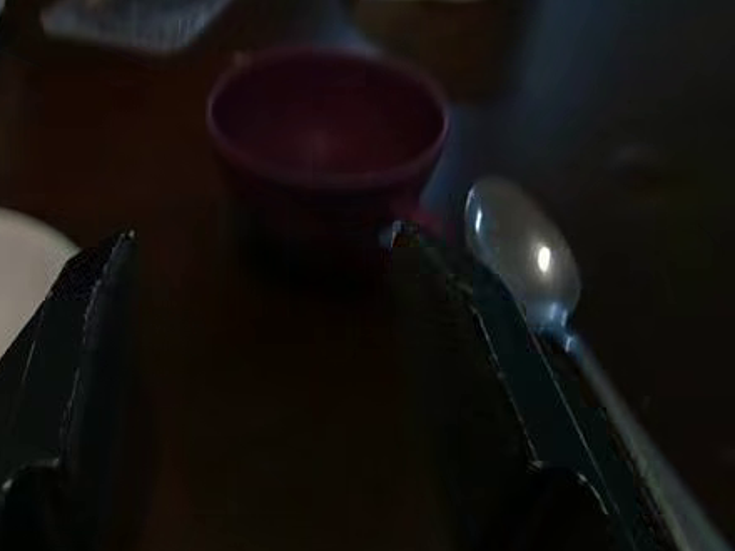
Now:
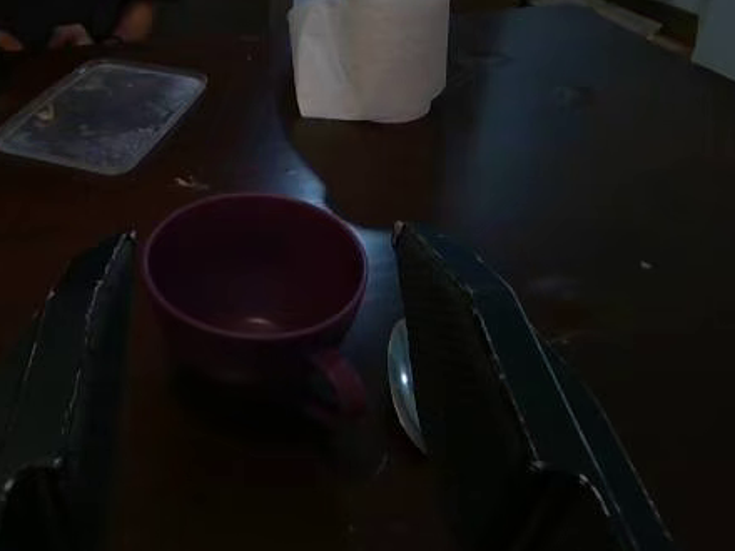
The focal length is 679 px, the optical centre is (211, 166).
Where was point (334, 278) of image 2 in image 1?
[410, 133]
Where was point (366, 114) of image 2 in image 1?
out of view
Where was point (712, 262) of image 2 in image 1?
out of view
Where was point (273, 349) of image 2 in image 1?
[349, 195]
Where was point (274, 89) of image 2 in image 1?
out of view
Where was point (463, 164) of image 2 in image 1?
[539, 36]
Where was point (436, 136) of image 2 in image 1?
[509, 8]
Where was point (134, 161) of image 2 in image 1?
[187, 38]
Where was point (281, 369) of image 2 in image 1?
[357, 218]
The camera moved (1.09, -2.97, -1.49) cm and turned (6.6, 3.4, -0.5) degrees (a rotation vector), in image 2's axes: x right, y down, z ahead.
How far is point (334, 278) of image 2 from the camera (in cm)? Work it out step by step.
Match in image 1: (410, 133)
Lens distortion: small
Without the rotation = (410, 133) rotated by (-6.6, -3.4, 0.5) degrees = (367, 213)
Shift in y = 213 - 278 = -65 px
Pixels from centre = 213 - 166 = 47 px
Depth = (focal length * move down - pixels from centre * move ahead) / shift = (679 * (-2.97) - 47 * (-1.49)) / (-65) = (-2016.63 - (-70.03)) / (-65) = -1946.6 / (-65) = 29.9 cm
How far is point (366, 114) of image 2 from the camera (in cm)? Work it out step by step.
Match in image 1: out of view, so can't triangulate
Estimated depth: about 51.6 cm
